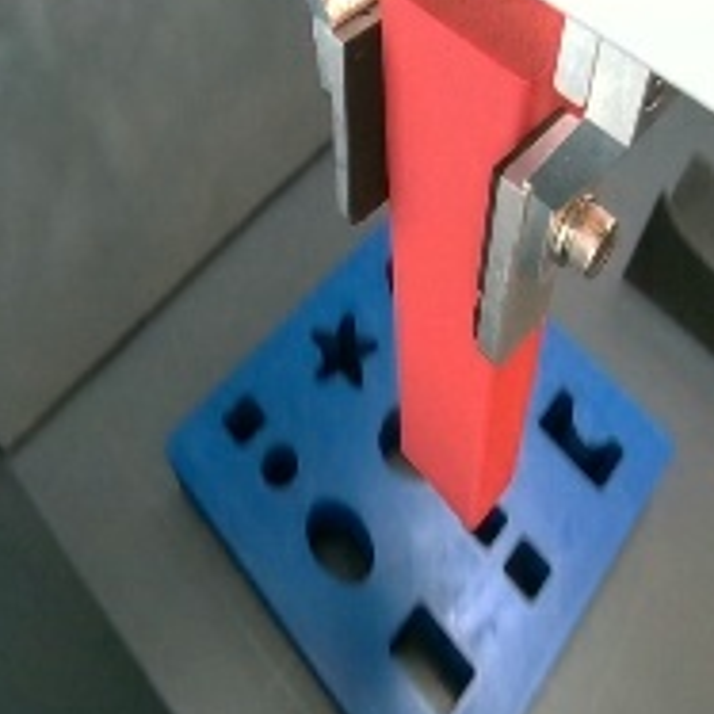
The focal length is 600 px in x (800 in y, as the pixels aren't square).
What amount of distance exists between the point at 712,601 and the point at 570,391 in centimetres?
14.2

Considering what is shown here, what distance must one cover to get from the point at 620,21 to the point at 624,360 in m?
0.420

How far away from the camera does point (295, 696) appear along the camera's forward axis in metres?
0.355

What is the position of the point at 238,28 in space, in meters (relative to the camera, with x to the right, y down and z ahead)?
(-0.092, -0.194, 0.481)

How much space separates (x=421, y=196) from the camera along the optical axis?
0.153 metres

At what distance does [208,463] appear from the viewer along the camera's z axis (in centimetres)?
36.2

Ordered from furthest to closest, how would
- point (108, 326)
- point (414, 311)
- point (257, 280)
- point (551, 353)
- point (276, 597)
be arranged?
point (257, 280) > point (108, 326) > point (551, 353) > point (276, 597) > point (414, 311)

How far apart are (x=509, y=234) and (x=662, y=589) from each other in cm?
34.5

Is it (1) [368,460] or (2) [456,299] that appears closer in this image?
(2) [456,299]

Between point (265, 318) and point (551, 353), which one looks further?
point (265, 318)

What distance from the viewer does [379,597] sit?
330 mm

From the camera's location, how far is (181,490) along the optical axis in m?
0.409

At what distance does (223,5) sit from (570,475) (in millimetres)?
367

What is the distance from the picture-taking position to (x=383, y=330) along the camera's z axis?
402mm

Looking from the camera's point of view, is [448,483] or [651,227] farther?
[651,227]

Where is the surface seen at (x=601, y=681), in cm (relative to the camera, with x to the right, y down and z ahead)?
(15.2, 15.2, 35.8)

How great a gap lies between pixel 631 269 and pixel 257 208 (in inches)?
12.28

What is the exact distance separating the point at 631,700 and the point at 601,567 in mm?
74

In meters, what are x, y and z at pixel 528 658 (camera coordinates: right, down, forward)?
(0.094, 0.124, 0.317)

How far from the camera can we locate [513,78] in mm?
112

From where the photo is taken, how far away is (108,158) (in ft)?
1.432

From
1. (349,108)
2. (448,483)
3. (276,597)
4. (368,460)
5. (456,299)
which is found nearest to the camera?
(349,108)

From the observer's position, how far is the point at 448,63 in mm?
124
